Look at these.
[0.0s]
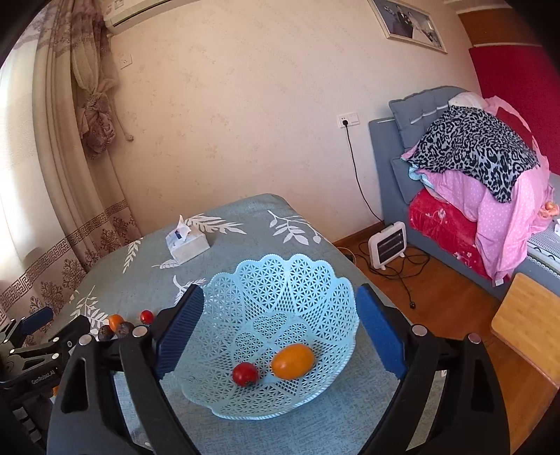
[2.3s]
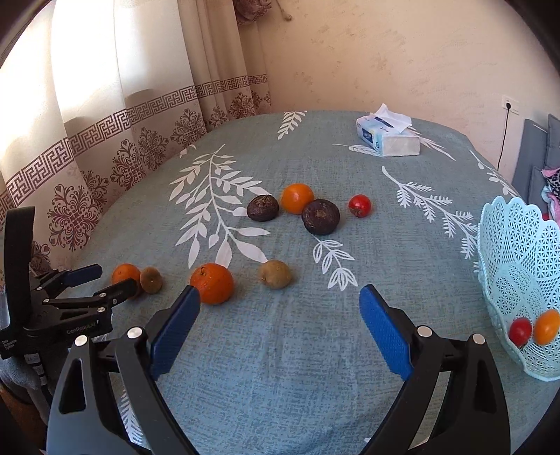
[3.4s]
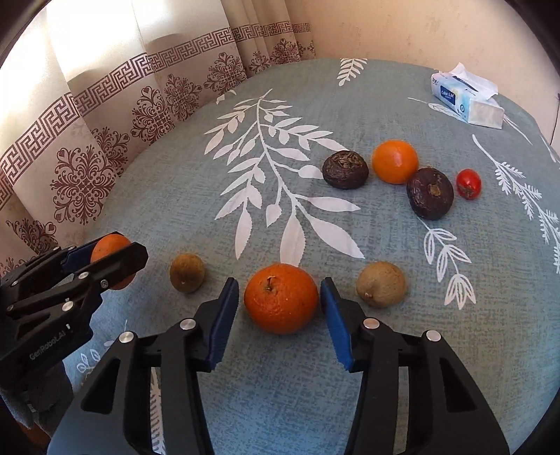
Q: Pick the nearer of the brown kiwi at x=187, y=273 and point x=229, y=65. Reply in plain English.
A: The nearer one is the brown kiwi at x=187, y=273.
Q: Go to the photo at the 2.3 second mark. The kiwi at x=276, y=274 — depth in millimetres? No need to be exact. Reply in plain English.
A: Close to 180 millimeters.
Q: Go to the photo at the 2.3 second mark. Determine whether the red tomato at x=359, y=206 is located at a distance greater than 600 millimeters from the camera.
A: no
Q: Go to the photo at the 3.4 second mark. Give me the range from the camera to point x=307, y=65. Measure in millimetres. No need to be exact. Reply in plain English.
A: 410 millimeters from the camera.
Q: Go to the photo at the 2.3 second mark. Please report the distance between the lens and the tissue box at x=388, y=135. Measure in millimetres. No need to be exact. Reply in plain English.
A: 318 millimeters or so.
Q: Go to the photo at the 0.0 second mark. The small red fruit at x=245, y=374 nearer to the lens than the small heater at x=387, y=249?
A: yes
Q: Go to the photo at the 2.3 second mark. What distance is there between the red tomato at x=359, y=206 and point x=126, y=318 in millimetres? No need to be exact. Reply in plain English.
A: About 291 millimeters apart.
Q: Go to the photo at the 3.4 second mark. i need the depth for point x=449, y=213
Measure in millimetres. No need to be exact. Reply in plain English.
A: Somewhere near 133 millimeters.
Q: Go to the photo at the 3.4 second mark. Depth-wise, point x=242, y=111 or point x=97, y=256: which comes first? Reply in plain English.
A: Point x=97, y=256, it seems.
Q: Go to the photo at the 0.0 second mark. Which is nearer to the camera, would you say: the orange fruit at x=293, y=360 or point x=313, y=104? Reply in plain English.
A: The orange fruit at x=293, y=360 is closer.
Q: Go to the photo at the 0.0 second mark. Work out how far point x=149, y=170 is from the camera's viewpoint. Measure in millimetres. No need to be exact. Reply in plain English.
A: 1093 millimeters, roughly.
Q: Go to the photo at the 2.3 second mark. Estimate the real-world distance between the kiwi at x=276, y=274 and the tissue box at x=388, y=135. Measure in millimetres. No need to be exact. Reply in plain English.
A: About 316 millimeters apart.
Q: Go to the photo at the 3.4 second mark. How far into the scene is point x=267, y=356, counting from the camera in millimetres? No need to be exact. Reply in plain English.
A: 107 millimeters, roughly.
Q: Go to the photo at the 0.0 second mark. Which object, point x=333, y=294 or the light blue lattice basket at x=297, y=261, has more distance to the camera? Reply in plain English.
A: I think the light blue lattice basket at x=297, y=261.
